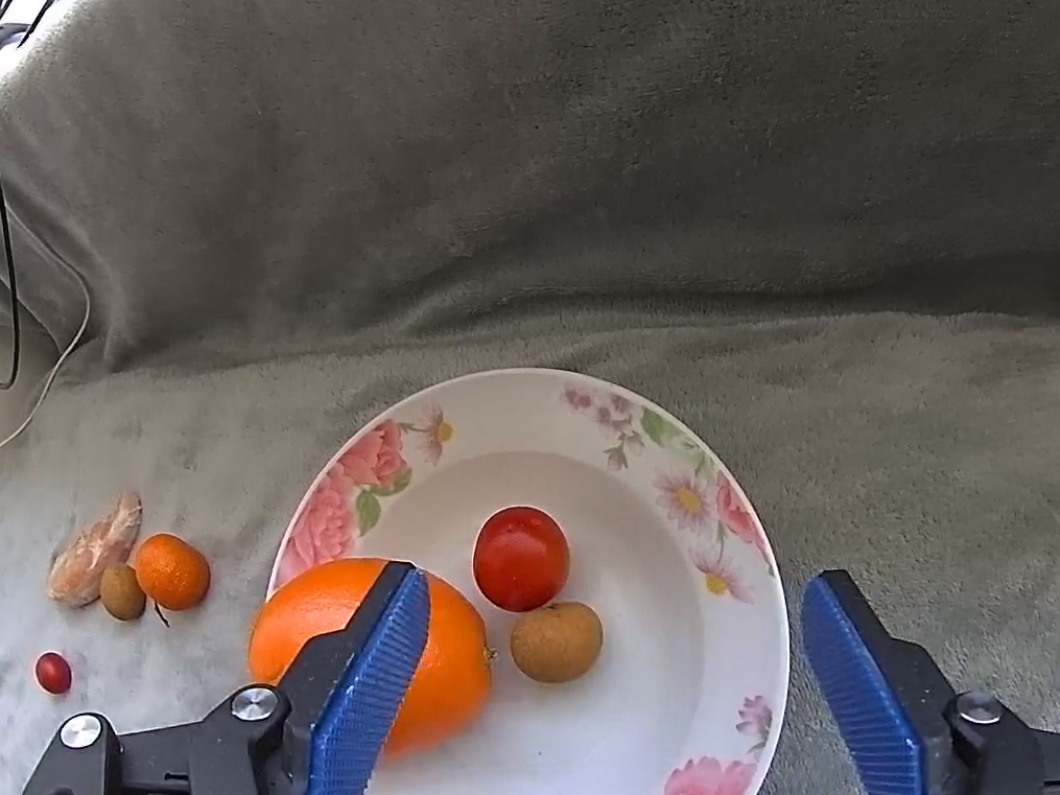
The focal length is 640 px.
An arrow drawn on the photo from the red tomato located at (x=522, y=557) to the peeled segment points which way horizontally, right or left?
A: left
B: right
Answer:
A: left
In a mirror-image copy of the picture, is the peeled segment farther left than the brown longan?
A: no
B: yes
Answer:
A: no
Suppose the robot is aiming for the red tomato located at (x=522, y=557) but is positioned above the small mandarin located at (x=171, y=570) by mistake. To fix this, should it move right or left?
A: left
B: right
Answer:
B: right
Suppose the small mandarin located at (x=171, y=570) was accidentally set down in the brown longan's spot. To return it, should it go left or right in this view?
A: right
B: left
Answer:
B: left
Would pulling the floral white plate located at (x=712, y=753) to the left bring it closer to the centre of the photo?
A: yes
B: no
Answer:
A: yes
